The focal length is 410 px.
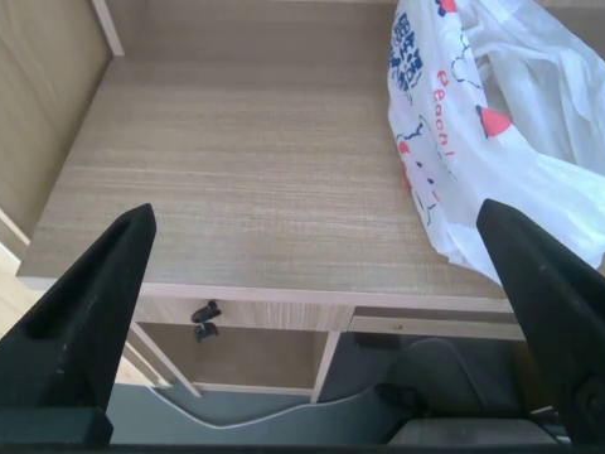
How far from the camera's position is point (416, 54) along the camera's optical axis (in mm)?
410

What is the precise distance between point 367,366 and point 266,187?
0.733m

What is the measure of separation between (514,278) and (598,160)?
1.126 feet

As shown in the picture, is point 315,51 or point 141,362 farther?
point 141,362

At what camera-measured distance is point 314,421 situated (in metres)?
0.946

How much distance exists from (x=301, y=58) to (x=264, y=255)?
293mm

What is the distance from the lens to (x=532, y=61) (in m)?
0.460

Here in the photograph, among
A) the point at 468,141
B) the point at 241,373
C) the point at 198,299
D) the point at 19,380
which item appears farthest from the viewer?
the point at 241,373

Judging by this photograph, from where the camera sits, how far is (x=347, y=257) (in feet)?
1.270

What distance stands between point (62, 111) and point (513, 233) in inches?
19.30

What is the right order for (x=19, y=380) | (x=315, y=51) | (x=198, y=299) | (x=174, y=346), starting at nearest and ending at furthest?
(x=19, y=380) < (x=198, y=299) < (x=315, y=51) < (x=174, y=346)

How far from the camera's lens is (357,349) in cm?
104.0

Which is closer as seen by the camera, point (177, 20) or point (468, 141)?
point (468, 141)

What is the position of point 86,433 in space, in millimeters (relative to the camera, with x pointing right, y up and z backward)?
(-33, -32, -60)

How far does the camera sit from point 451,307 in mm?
389

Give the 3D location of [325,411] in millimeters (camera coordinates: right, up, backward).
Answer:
(54, -431, -959)

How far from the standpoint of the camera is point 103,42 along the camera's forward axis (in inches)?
20.50

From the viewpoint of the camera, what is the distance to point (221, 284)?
0.365 metres

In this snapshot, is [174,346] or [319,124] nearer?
[319,124]

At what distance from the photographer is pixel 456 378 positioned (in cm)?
101.3

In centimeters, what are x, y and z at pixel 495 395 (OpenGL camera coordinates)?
(45.7, -39.9, -99.7)

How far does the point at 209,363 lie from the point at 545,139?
2.453ft

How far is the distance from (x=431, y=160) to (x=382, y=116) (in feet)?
0.334
